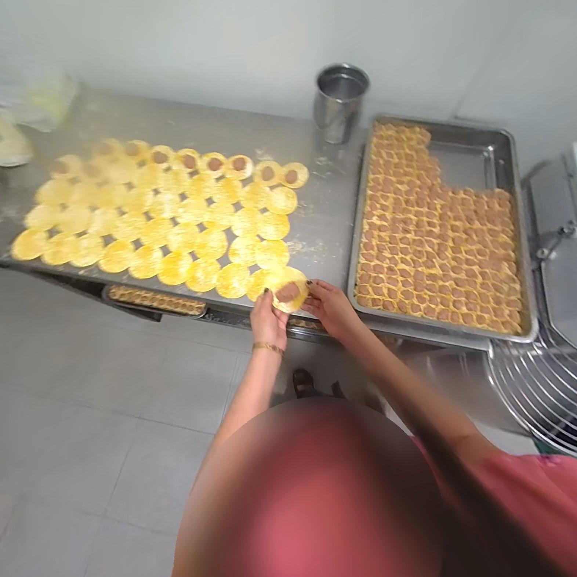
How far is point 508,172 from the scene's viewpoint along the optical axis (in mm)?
653

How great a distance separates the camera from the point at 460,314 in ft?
1.757

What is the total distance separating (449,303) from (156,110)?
97.5cm

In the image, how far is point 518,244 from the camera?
0.578 m

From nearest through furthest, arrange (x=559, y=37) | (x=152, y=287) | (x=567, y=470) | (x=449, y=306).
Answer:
(x=567, y=470)
(x=449, y=306)
(x=152, y=287)
(x=559, y=37)

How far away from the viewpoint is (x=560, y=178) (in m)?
0.647

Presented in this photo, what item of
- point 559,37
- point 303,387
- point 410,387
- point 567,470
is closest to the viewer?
point 567,470

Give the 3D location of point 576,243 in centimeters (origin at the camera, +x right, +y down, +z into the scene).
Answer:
(65.4, -10.3, 57.4)

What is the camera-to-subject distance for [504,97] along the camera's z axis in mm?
947

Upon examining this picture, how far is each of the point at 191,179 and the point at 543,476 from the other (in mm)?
814

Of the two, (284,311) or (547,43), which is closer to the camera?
(284,311)

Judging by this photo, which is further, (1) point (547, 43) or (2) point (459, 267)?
(1) point (547, 43)

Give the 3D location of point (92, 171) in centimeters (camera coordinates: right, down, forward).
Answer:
(-54.3, -32.4, 70.0)

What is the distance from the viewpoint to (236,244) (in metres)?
0.626

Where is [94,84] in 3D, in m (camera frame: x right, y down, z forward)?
(-0.606, -0.637, 0.790)

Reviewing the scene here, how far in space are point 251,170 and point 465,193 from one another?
561 millimetres

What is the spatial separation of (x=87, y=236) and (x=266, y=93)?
2.119 feet

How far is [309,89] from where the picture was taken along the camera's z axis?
715mm

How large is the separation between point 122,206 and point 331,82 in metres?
0.630

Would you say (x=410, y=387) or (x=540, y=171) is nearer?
(x=410, y=387)

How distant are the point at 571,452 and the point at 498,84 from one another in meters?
1.217

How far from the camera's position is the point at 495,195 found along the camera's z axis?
2.093 ft

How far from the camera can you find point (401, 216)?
0.615m
